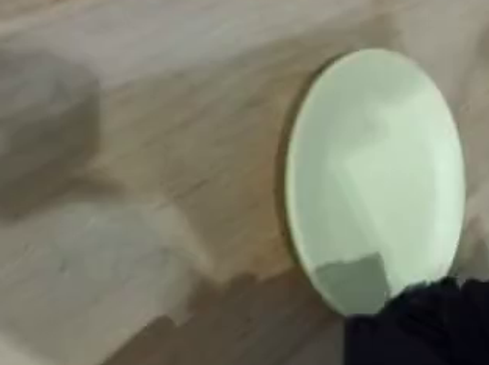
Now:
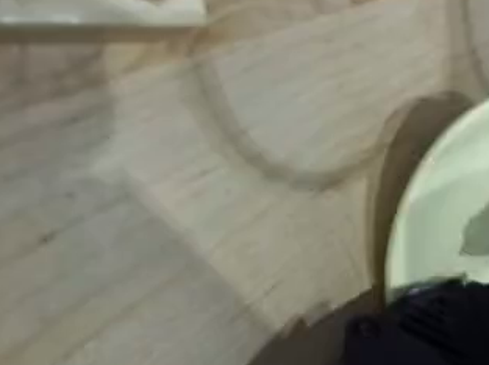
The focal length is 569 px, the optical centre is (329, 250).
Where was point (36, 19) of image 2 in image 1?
out of view
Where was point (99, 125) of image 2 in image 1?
[33, 42]
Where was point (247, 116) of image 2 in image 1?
[167, 41]
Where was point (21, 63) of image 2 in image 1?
out of view
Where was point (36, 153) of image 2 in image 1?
out of view
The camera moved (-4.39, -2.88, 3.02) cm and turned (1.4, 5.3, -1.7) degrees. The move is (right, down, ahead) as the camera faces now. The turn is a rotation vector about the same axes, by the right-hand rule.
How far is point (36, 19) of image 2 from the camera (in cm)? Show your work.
Same point in image 1: out of view, so can't triangulate
Estimated depth ~ 8.9 cm
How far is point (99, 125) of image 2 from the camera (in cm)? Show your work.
Same point in image 1: (33, 42)
Lens distortion: small
Corrected for the turn = (33, 42) rotated by (-1.4, -5.3, 1.7) degrees = (-28, 37)
Disparity in x = -28 - 99 = -127 px
Pixels from centre = -28 - 329 = -357 px
Depth = (focal length * move right - pixels from centre * move ahead) / disparity = (569 * (-4.39) - (-357) * 3.02) / (-127) = (-2497.91 - (-1078.14)) / (-127) = -1419.77 / (-127) = 11.2 cm
